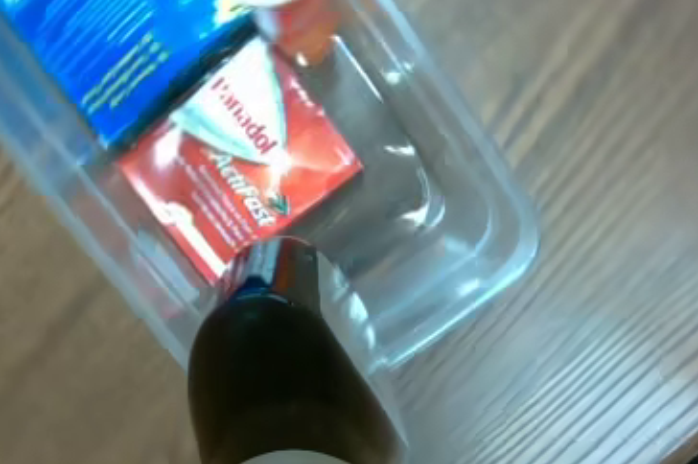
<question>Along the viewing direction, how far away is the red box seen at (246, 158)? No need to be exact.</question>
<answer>27 cm</answer>
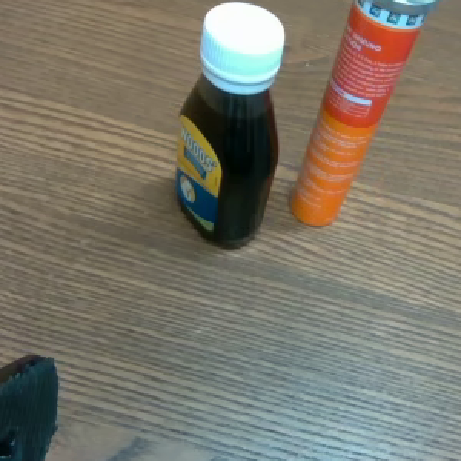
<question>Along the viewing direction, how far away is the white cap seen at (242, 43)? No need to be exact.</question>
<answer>17 cm</answer>
